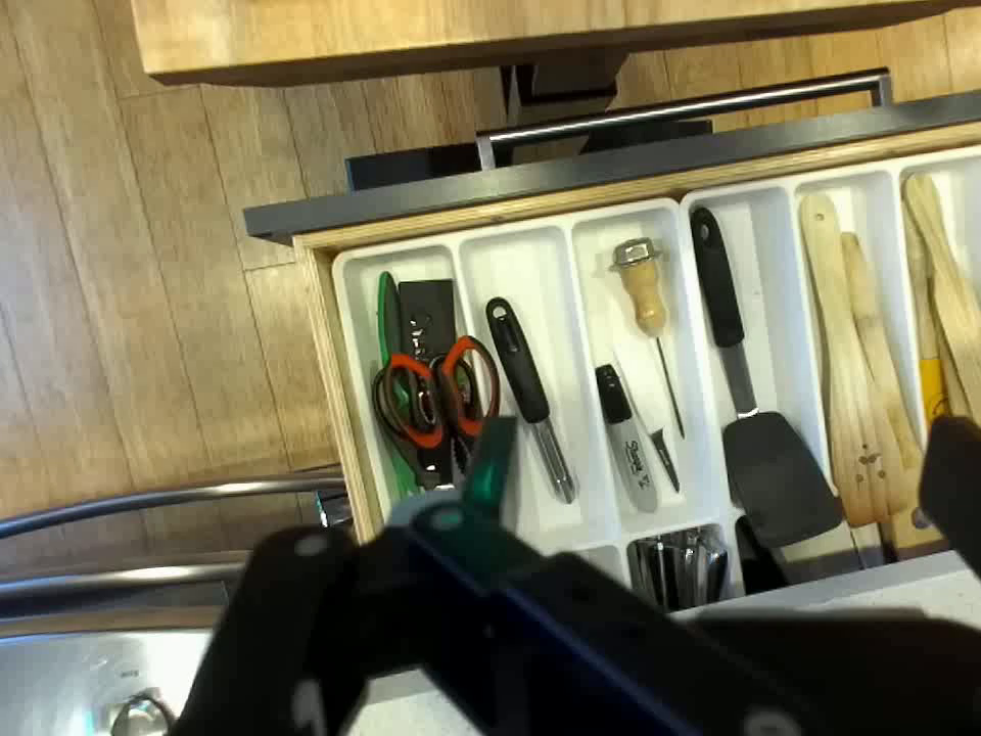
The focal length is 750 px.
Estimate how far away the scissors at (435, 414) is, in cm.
61.3
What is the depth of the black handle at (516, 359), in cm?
64.0
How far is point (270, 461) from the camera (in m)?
1.375
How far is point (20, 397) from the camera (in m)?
1.322
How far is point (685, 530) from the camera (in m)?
0.644
